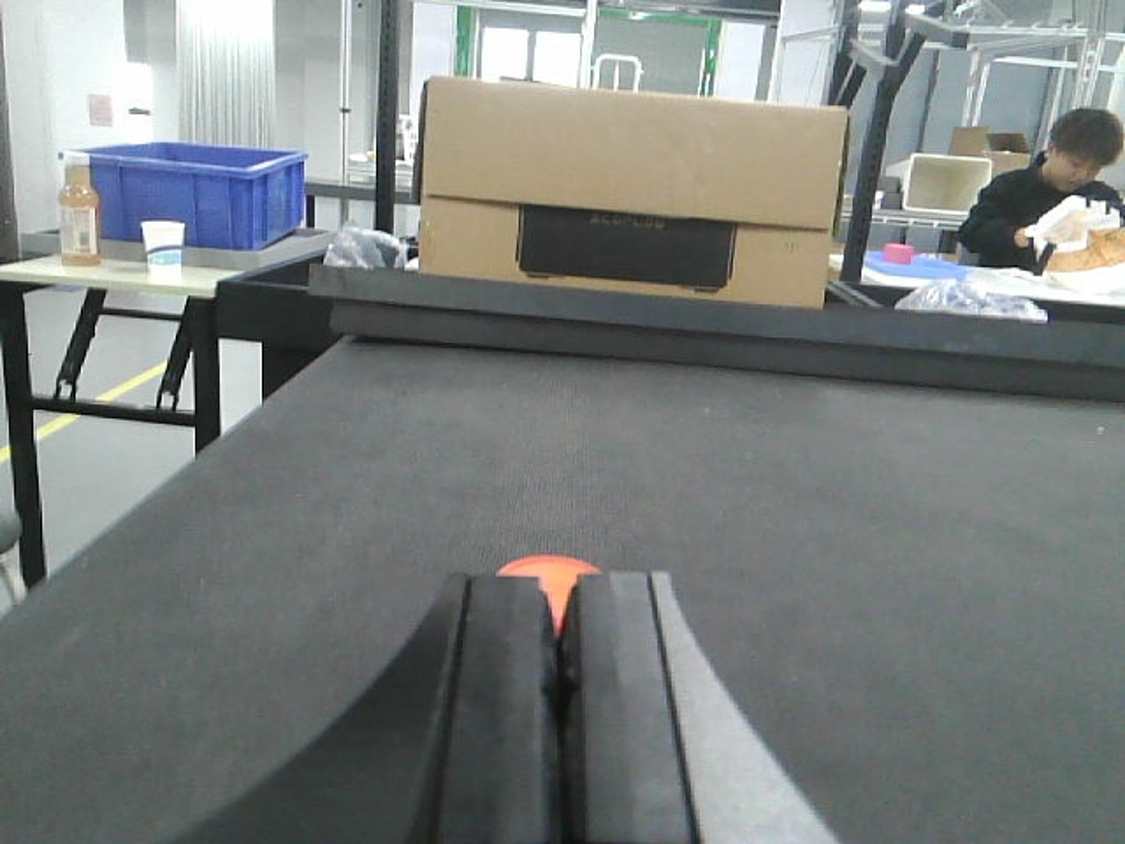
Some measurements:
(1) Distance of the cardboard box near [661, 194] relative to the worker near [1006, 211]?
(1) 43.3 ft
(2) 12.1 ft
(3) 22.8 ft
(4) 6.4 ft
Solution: (4)
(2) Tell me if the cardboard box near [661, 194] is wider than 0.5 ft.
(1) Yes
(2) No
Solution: (1)
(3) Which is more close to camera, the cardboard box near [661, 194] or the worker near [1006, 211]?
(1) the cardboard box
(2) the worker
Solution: (1)
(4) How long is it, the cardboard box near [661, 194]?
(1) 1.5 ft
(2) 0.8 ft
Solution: (1)
